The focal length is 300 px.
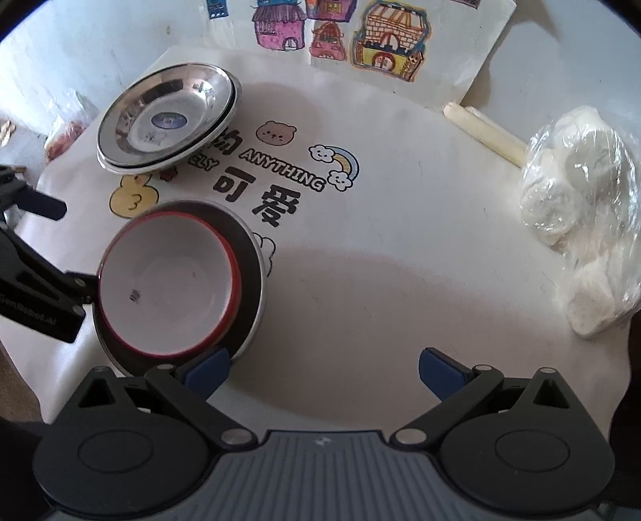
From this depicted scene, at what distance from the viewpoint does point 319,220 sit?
23.9cm

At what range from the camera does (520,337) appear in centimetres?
21.8

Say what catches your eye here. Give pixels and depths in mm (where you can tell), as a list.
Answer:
- bag (581,220)
- plate (248,280): 167 mm
- bowl (168,280): 166 mm

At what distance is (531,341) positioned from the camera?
0.711ft

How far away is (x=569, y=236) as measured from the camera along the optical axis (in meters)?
0.214

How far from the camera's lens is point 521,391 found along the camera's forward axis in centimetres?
7.2

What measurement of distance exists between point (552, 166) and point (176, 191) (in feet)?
1.122

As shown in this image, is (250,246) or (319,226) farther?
(319,226)

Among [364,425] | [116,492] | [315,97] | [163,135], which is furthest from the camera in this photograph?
[315,97]

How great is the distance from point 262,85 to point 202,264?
24.7 cm

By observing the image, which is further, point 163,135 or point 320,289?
point 163,135

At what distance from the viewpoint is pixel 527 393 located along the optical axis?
64mm

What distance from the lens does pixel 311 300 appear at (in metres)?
0.219

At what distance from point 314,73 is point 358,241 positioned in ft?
0.754

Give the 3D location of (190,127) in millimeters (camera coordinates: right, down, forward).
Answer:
(-138, -155, 256)

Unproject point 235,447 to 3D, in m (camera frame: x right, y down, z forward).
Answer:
(-0.018, 0.035, 0.052)

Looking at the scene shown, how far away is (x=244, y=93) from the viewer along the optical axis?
0.930 ft

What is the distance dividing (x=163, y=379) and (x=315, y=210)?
7.53 inches
